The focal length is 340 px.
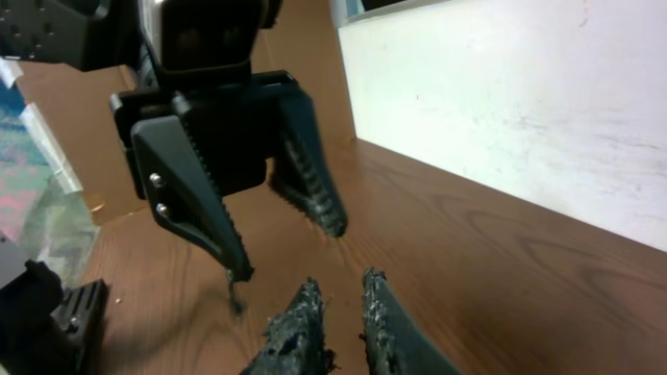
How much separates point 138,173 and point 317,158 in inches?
3.81

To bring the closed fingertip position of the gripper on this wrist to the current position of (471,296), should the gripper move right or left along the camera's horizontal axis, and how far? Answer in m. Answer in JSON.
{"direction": "right", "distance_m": 0.183}

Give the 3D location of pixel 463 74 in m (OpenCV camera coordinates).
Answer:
(0.256, -0.215, 0.650)

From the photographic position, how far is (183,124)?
0.160 meters

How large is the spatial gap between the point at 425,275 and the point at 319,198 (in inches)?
14.75

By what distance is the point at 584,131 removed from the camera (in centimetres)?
48.3

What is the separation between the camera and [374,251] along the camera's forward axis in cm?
56.4

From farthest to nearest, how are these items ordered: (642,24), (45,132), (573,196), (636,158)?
(45,132)
(573,196)
(636,158)
(642,24)

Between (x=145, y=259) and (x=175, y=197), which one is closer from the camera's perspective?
(x=175, y=197)

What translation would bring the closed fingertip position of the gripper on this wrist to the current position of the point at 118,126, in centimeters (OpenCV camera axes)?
(-10.1, -6.3, 6.5)

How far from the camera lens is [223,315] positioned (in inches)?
19.61

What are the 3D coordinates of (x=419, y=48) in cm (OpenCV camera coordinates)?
(19.5, -30.2, 74.0)

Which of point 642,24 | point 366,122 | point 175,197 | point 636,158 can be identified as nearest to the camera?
point 175,197

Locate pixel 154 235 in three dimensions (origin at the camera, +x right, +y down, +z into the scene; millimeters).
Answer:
(-411, 117, 786)

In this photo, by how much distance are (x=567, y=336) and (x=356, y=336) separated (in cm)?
23.0

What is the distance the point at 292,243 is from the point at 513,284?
37.0cm

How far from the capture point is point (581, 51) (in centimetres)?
45.2

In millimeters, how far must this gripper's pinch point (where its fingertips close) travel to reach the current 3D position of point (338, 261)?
474

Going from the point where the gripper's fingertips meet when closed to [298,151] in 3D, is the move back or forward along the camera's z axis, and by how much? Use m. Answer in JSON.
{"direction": "forward", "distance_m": 0.081}

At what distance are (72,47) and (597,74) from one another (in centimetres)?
56.9

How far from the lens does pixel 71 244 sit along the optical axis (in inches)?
36.10

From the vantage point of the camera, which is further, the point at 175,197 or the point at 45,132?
the point at 45,132

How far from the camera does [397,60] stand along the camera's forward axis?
0.824 meters

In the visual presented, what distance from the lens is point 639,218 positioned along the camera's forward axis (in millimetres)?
455

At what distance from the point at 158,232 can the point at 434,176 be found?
0.653 metres

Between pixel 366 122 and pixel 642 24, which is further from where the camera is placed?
pixel 366 122

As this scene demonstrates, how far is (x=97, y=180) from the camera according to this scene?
2.909ft
